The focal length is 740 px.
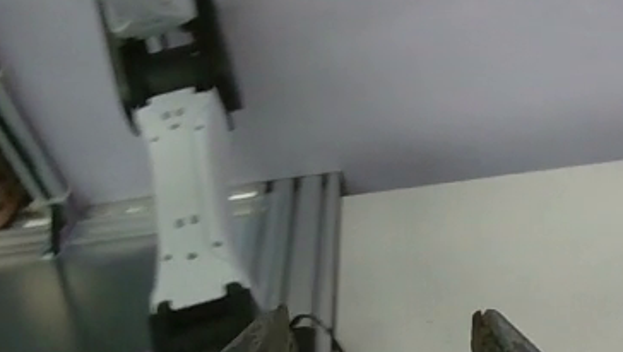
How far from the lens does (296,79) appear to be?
2.380 feet

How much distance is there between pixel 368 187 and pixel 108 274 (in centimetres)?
27.9

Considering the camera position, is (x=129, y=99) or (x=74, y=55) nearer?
(x=129, y=99)

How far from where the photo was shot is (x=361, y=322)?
2.024 feet

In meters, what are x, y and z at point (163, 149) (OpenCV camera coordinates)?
(-0.106, -0.018, 0.554)

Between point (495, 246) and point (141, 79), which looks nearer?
point (141, 79)

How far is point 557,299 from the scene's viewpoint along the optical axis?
0.586 metres

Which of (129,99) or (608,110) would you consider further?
(608,110)

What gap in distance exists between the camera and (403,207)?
2.362 ft

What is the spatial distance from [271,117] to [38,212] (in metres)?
0.290

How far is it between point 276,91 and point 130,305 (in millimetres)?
245

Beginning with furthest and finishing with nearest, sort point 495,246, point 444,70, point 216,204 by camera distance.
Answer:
point 444,70, point 495,246, point 216,204

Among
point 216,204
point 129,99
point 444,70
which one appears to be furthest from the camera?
point 444,70

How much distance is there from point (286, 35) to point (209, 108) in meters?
0.157

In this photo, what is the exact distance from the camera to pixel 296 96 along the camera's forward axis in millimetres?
738

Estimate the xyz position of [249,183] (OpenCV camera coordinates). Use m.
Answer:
(-0.064, 0.010, 0.805)

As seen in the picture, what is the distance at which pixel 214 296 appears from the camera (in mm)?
474

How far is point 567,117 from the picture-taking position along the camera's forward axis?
72.2 centimetres

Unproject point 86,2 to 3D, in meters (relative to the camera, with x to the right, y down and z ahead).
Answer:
(-0.196, -0.151, 0.690)

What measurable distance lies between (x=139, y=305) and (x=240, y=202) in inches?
5.97

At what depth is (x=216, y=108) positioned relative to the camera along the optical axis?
0.588 meters

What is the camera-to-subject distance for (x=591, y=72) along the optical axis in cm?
69.0

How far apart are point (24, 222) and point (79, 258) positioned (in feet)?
0.339
